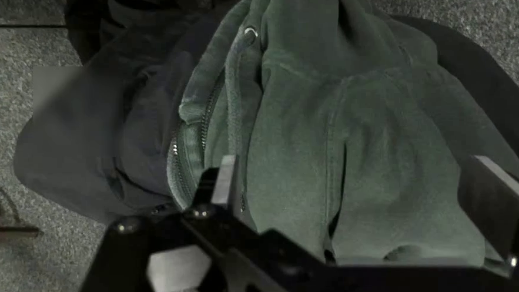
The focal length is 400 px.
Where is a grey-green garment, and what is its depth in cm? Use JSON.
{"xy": [339, 111], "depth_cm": 26.6}
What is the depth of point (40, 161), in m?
0.328
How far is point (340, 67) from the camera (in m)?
0.308
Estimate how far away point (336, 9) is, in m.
0.375
